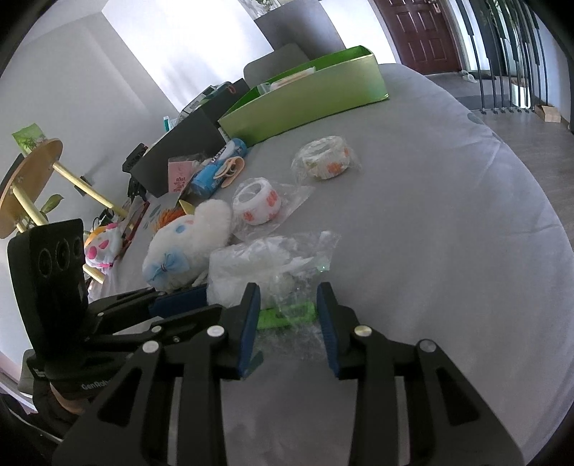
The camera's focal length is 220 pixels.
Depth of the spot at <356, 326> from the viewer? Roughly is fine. approximately 8 cm
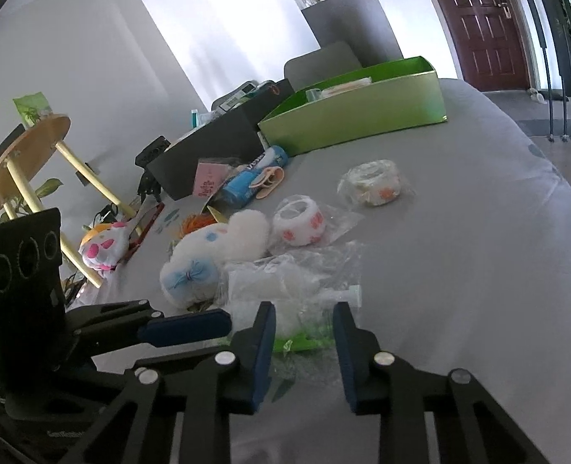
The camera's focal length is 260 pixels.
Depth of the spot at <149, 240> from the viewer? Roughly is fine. approximately 47 cm
